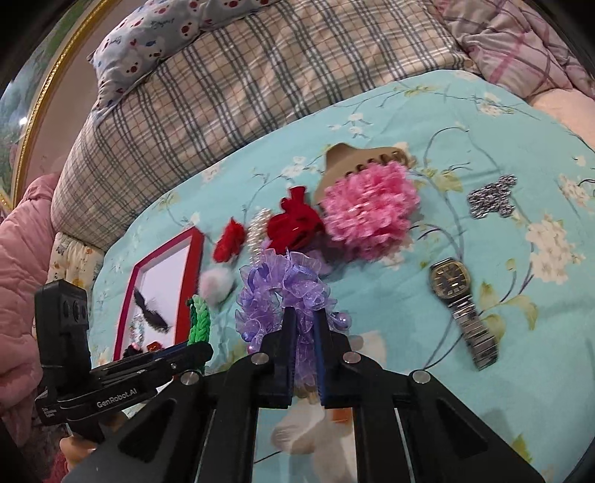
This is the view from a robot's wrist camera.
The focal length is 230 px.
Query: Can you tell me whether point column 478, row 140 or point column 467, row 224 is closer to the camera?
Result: point column 467, row 224
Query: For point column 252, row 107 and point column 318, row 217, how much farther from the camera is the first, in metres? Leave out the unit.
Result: 0.24
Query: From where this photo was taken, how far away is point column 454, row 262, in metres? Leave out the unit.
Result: 0.14
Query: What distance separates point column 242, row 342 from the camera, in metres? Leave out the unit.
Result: 0.21
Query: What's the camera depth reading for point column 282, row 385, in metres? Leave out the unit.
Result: 0.07
